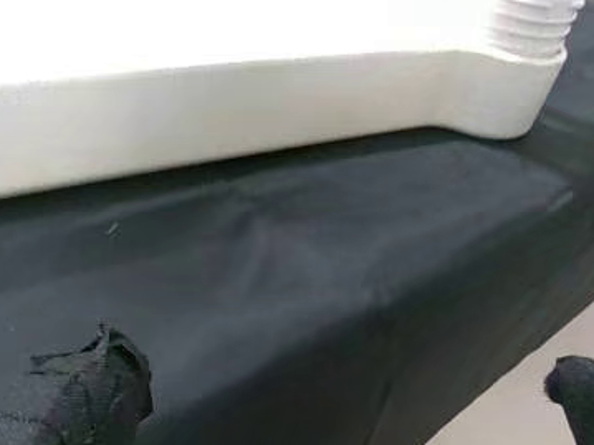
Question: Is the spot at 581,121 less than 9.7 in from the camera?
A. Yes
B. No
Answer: B. No

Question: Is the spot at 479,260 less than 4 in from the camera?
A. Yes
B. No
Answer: B. No

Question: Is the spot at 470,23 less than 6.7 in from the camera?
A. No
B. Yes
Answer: A. No

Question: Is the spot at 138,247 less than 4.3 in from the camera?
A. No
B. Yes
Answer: A. No

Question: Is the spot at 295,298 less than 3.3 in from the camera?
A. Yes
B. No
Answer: B. No

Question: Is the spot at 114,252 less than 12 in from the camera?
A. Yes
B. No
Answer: A. Yes

